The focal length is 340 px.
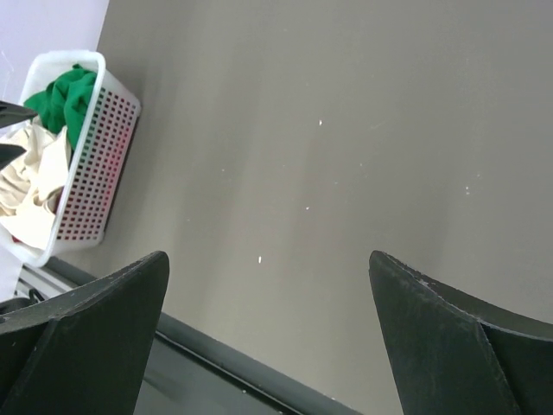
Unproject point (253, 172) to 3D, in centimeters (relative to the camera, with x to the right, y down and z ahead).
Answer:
(-3.1, -5.1, 45.8)

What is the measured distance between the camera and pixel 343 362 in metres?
0.357

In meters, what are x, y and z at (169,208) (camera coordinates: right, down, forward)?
(-0.168, -0.003, 0.532)

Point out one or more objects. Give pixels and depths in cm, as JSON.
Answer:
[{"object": "red cloth t-shirt", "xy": [60, 201], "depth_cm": 51.4}]

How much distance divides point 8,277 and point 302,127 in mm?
747

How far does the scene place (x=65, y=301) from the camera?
8.7cm

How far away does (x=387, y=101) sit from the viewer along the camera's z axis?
1.236 ft

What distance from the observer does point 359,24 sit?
410 millimetres

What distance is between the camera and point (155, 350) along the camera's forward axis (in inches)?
19.56

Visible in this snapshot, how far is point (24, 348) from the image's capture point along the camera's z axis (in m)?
0.063

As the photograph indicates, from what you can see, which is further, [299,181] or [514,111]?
[299,181]

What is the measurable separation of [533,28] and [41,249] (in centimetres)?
71.3

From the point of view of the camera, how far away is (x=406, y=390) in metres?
0.109

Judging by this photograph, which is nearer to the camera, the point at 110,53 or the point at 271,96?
the point at 271,96

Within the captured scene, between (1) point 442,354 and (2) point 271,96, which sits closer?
(1) point 442,354

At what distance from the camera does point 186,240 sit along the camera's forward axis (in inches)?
19.80

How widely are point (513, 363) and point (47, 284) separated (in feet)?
2.707

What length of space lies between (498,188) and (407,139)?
0.323 ft
